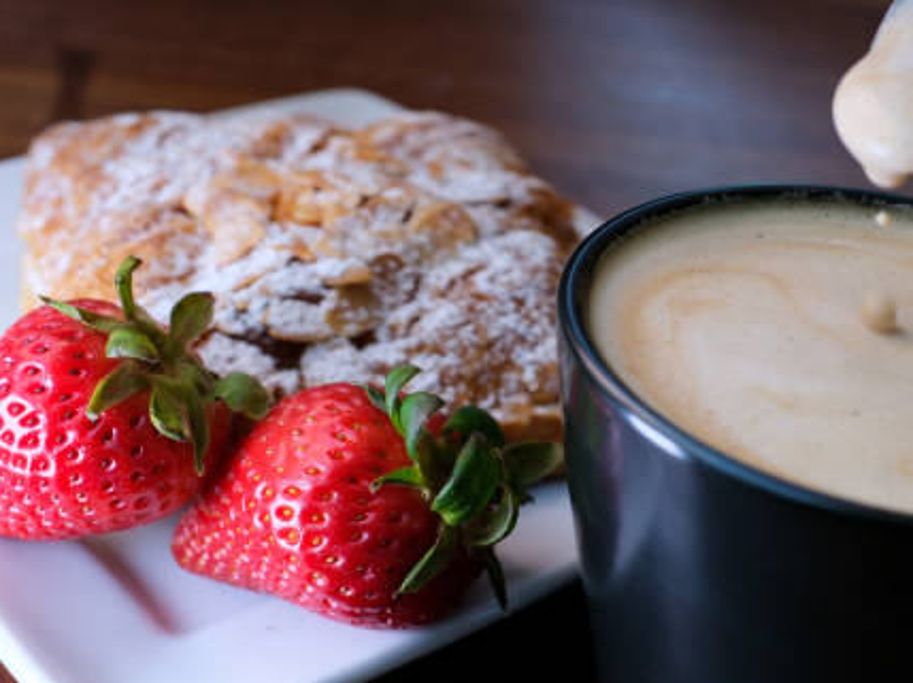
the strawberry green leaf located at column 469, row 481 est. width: 0.007 metres
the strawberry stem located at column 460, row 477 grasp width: 0.030 metres
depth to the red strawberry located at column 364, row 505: 0.294 metres
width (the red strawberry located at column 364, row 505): 0.038 metres
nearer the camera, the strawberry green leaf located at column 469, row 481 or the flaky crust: the strawberry green leaf
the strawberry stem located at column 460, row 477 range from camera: 0.289 metres
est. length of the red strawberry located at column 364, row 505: 0.061 metres
